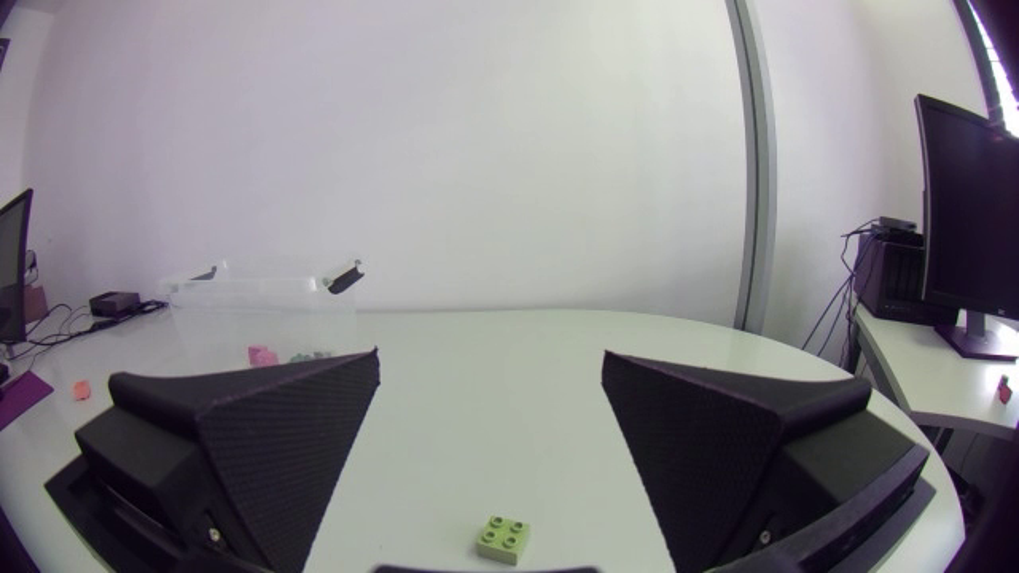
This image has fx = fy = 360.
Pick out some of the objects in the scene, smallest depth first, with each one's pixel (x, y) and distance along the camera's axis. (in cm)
- light green toy brick: [502, 540], 20.8 cm
- clear plastic box: [222, 311], 34.2 cm

